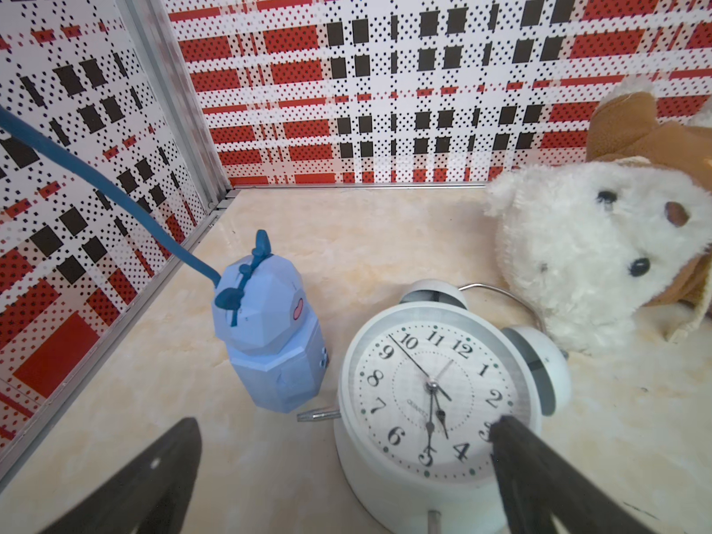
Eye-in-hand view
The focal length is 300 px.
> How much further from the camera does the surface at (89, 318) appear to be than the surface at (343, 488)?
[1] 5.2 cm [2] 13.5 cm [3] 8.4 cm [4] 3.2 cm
[2]
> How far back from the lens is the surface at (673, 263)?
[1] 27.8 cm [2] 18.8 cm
[2]
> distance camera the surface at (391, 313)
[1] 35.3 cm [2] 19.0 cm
[2]
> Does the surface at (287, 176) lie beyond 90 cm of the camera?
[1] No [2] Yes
[1]
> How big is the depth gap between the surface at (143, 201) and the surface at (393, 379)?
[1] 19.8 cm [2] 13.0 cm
[1]
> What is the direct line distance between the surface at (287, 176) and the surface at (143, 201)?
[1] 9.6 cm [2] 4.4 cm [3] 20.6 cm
[3]
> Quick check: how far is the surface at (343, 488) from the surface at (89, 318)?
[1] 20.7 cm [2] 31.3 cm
[2]
